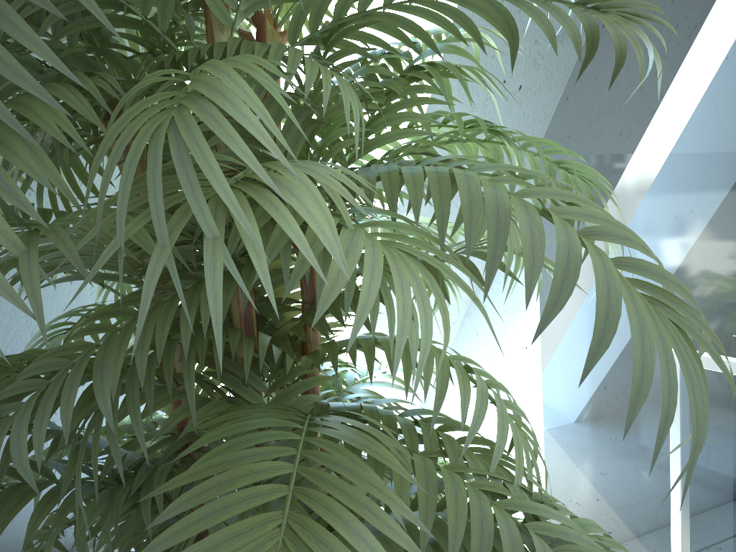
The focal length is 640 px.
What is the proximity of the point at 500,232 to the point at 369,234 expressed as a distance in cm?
9

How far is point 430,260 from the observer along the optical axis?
1.42 feet

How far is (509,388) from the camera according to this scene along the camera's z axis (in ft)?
7.30

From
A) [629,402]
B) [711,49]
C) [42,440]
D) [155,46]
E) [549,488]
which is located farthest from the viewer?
[549,488]

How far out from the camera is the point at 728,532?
152 cm

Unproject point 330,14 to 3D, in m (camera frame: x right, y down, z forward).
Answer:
(-0.06, -0.43, 1.04)

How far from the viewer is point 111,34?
2.37 ft

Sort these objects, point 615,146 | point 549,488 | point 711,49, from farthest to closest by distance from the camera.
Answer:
point 549,488 > point 615,146 > point 711,49

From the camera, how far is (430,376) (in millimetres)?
608

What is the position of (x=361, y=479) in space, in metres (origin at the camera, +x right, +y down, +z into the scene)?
(0.00, 0.14, 0.43)

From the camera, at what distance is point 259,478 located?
413 mm

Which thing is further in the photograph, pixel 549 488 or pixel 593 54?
pixel 549 488

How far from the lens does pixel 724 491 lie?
152 cm

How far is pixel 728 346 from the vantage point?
4.83ft

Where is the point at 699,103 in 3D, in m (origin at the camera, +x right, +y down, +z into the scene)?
(0.77, -0.40, 1.48)

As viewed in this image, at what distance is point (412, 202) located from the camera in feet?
1.55

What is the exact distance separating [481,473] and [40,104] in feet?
1.52

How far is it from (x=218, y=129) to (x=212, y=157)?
19 millimetres

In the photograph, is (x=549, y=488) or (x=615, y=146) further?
(x=549, y=488)

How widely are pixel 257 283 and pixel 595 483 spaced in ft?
5.06

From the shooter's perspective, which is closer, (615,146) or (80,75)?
(80,75)

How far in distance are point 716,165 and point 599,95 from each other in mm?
411

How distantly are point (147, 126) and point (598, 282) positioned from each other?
0.27m
